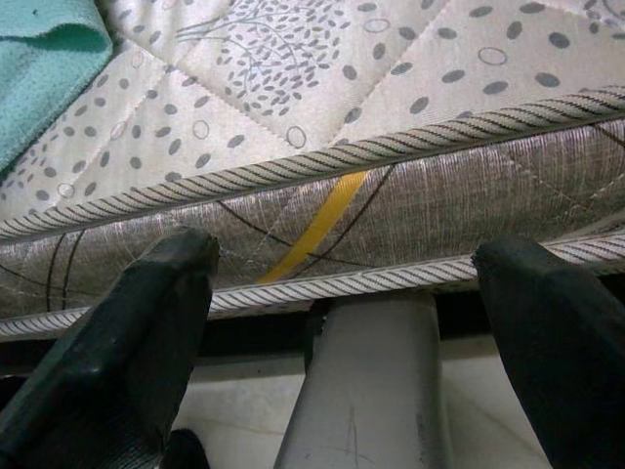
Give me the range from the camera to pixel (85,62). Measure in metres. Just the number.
0.215

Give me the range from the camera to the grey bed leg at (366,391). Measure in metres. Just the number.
0.163

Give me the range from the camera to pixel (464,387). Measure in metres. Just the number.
0.515

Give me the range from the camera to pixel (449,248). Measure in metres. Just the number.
0.182

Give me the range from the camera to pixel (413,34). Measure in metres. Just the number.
0.168

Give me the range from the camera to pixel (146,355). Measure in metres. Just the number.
0.062

